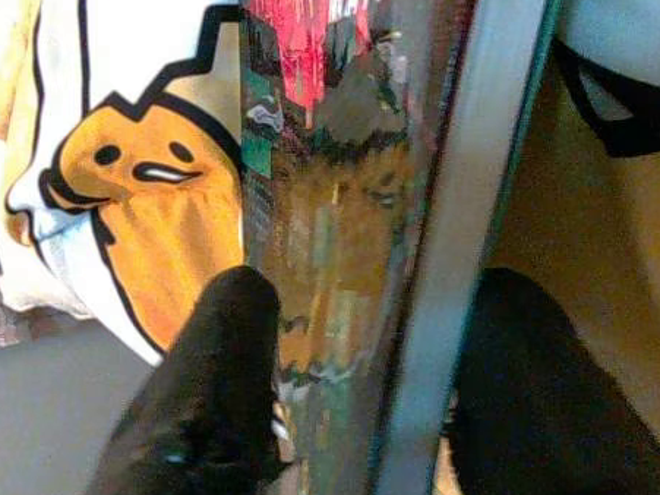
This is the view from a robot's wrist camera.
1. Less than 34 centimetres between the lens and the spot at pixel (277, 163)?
yes
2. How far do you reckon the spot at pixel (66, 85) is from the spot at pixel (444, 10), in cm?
23.4 centimetres
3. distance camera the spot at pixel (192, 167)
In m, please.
0.218 metres
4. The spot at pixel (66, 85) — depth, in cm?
25.9 centimetres
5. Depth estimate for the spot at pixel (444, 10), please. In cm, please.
6.9 centimetres
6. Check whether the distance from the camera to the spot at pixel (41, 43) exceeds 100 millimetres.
yes
